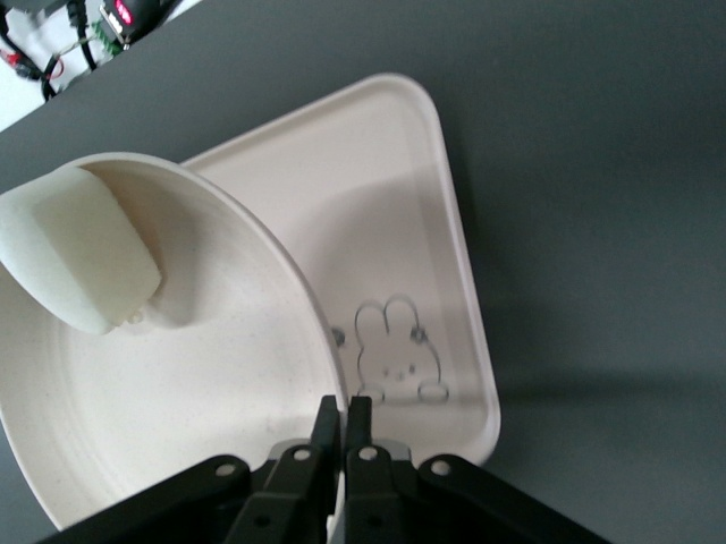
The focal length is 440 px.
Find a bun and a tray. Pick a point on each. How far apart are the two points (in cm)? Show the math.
Bun: at (74, 255), depth ~ 16.9 cm
Tray: at (386, 227), depth ~ 25.5 cm
Offset in the image plane ~ 12.7 cm
Depth offset = 25.5 - 16.9 = 8.6 cm
Straight-line distance = sqrt(offset in the image plane**2 + depth offset**2) = sqrt(12.7**2 + 8.6**2) = 15.3 cm
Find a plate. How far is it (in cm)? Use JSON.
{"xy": [170, 431], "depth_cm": 21.6}
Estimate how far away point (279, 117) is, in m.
0.29
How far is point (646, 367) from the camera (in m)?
0.20
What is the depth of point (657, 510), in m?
0.21
